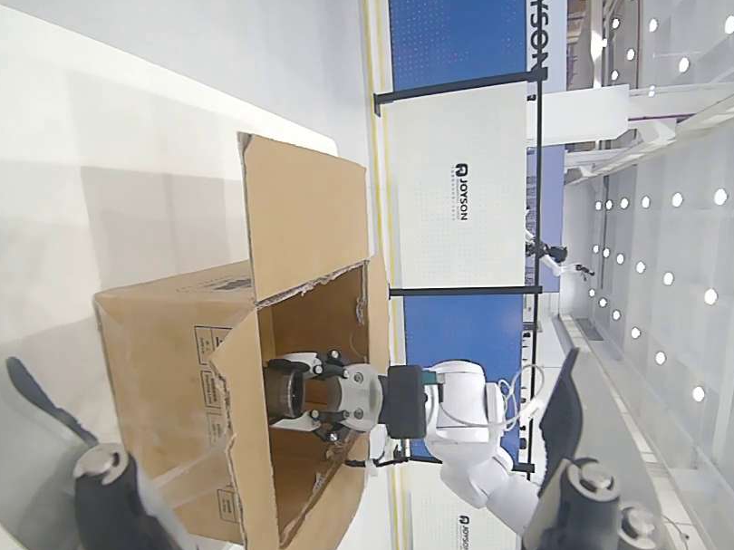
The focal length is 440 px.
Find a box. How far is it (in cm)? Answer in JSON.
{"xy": [189, 344], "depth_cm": 34.4}
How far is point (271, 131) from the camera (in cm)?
63.4
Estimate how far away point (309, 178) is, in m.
0.380
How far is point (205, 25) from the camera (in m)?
1.413
